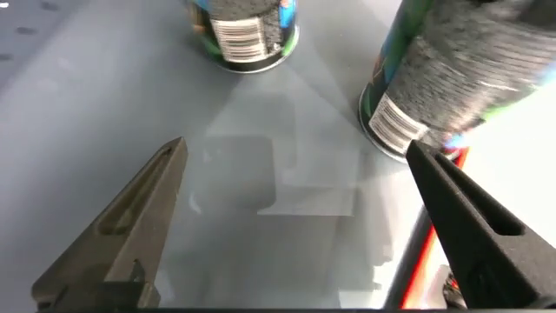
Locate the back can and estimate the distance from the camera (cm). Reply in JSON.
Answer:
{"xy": [245, 31], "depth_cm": 16.5}

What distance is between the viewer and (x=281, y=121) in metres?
0.186

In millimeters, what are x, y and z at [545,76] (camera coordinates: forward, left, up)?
(87, -83, 26)

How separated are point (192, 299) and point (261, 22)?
157mm

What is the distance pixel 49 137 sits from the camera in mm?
202

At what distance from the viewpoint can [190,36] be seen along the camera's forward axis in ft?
0.714

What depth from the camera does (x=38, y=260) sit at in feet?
0.565

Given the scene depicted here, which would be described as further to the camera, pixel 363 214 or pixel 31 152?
pixel 31 152

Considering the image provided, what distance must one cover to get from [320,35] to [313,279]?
0.162 meters

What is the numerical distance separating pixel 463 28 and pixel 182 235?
0.528 ft

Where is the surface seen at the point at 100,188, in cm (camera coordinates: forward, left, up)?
(18.4, 11.1, -1.6)

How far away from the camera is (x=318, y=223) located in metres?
0.162

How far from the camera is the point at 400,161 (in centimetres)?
16.8

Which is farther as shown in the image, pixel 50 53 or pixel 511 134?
pixel 50 53

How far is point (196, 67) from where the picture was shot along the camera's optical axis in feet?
0.683

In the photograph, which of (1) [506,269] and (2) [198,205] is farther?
(2) [198,205]

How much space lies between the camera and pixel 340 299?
0.482 feet

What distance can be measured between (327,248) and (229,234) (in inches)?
2.17
